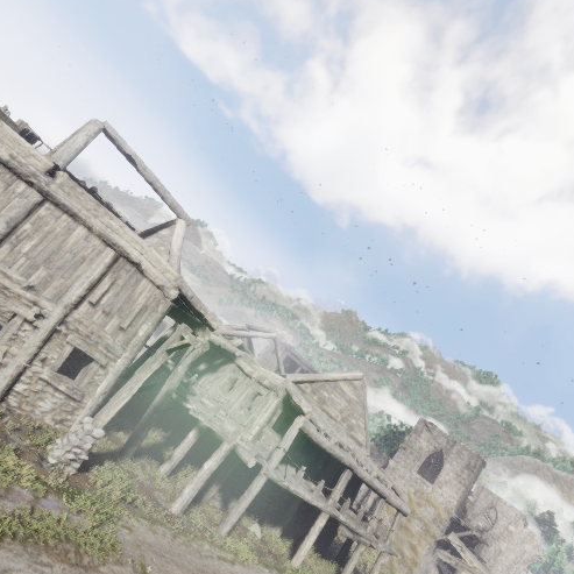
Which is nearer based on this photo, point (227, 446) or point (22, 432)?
point (22, 432)

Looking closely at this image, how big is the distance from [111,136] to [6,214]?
22.3ft

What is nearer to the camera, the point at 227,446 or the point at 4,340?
the point at 4,340

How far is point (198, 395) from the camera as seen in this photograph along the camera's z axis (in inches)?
646

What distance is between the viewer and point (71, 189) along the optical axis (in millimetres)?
11074

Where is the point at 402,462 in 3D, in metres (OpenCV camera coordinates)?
(10.09, 15.38, 31.06)

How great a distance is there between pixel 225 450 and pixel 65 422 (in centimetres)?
505

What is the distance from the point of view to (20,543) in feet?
22.2

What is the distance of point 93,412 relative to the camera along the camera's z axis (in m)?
12.2

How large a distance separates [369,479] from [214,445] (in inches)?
314

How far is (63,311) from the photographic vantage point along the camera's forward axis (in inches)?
443

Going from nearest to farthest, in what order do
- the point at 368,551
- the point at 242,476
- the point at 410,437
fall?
the point at 242,476 → the point at 368,551 → the point at 410,437

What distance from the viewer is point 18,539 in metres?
6.80

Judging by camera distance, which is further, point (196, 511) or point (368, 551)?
point (368, 551)

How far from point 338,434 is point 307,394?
7.97 ft

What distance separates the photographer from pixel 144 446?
1596 cm

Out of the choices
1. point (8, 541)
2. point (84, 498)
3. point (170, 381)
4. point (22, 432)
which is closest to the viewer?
point (8, 541)

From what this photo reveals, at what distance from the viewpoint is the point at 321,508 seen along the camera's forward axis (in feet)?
52.4

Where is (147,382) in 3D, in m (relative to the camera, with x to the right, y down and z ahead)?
(-7.27, 5.12, 19.98)

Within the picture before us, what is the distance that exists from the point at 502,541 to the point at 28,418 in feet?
175

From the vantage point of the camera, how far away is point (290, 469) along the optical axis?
16.5 m

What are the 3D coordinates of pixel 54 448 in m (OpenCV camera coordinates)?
(-6.13, 4.34, 10.16)

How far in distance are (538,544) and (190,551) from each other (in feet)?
163
